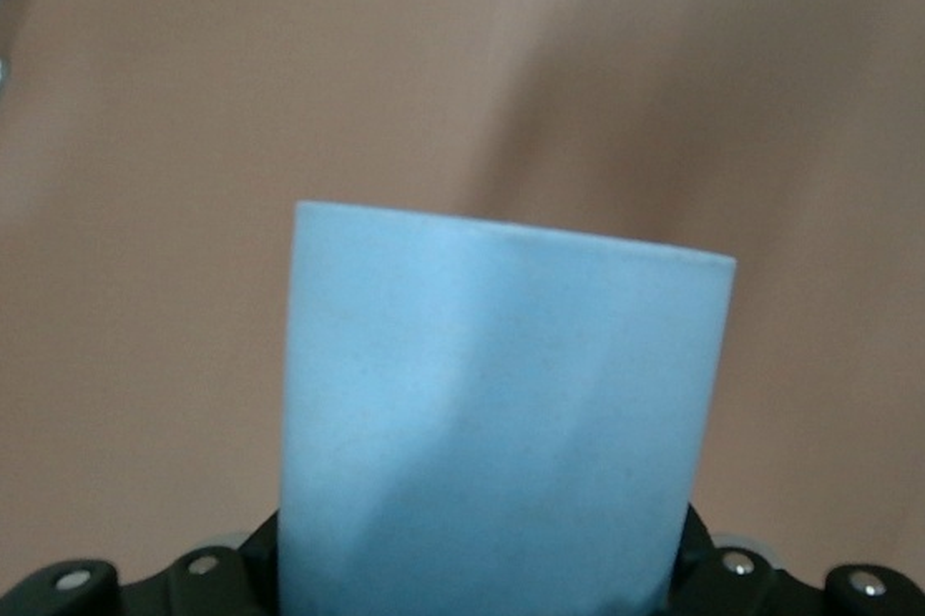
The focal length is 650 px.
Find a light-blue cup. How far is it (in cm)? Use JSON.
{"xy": [500, 382], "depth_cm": 8.1}
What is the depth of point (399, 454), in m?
0.083
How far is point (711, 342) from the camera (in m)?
0.101
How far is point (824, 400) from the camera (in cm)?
51.3
